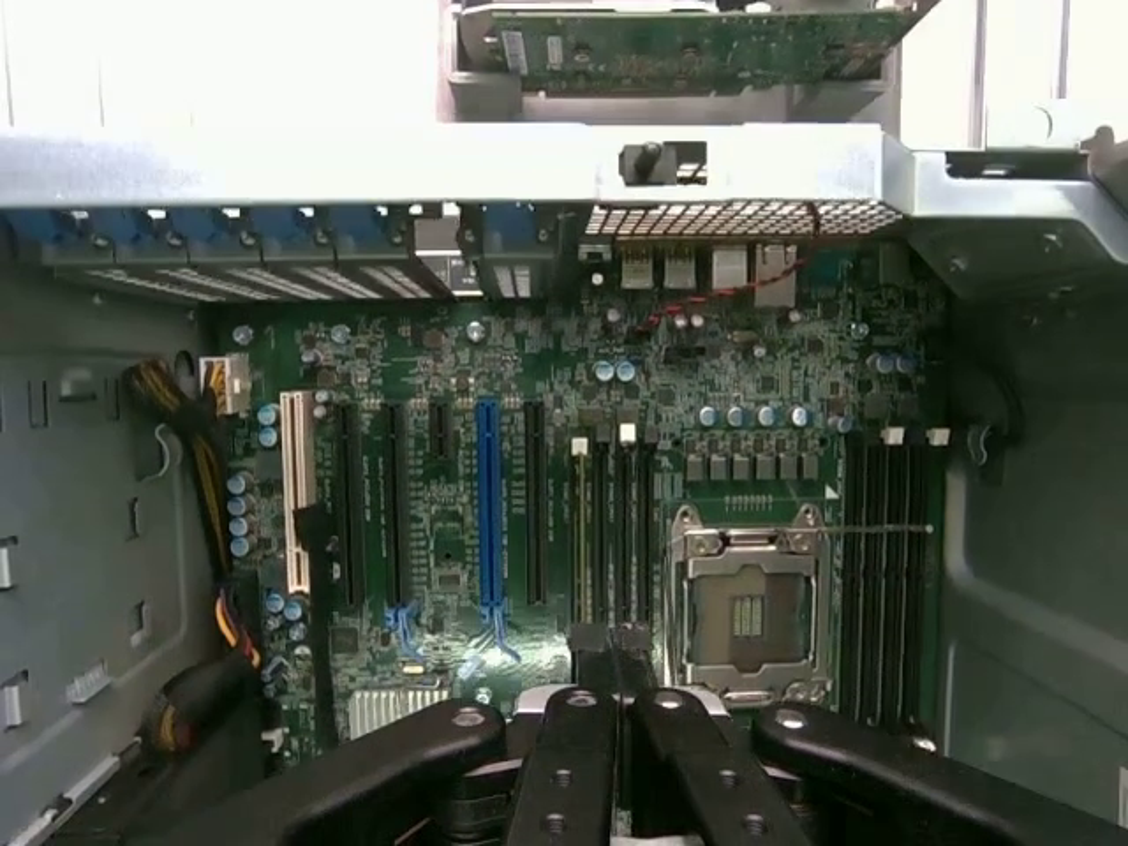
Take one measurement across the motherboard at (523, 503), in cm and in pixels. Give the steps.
Physical span ≈ 31.2 cm
Edge pixels: (229, 528), (928, 471)
Apparent span = √((928 − 229)² + (528 − 471)²) = 701 px
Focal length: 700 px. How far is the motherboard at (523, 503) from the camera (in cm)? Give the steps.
Distance = focal length × physical span ÷ apparent span = 700 × 31.2 ÷ 701 = 31.2 cm
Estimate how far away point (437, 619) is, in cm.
31.4
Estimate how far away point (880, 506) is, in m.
0.314
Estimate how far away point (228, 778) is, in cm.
26.0
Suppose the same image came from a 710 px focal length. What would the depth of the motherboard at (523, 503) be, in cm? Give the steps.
Distance = focal length × physical span ÷ apparent span = 710 × 31.2 ÷ 701 = 31.6 cm
